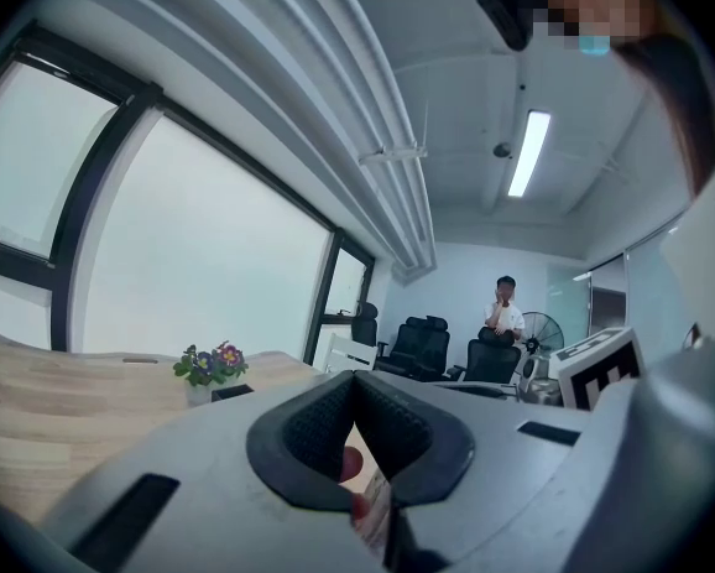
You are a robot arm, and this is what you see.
How far away does the spot at pixel (x=303, y=259) sit from the point where this was shot? No need to be exact. Spell it out.
One hundred forty-nine centimetres
Compute the depth of the spot at pixel (x=509, y=264) in camera coordinates. No need to be exact. Spell it out.
Two hundred fifty-nine centimetres
Is the spot at pixel (x=297, y=321) less than 70 centimetres out from the lens?
No
